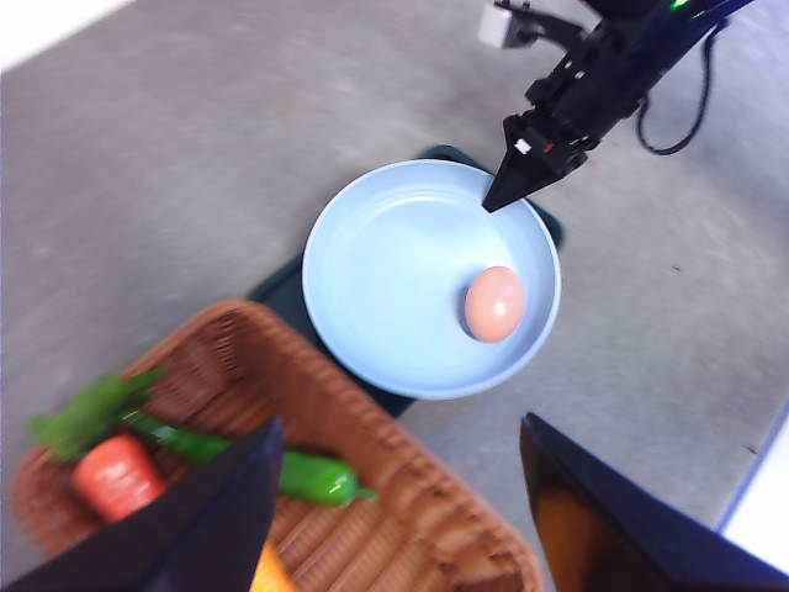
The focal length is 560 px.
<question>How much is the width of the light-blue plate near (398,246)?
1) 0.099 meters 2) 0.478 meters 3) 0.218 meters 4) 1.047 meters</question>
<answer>3</answer>
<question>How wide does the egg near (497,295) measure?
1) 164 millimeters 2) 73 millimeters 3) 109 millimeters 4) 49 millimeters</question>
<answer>4</answer>
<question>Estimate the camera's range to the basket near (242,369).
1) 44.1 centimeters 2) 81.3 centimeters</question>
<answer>1</answer>
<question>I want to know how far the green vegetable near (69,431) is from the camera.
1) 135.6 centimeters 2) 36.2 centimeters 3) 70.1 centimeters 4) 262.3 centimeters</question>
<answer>2</answer>
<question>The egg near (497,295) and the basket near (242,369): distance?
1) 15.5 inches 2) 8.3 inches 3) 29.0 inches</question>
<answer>2</answer>
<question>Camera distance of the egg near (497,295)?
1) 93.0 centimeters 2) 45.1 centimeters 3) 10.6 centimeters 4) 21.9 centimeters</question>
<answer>2</answer>
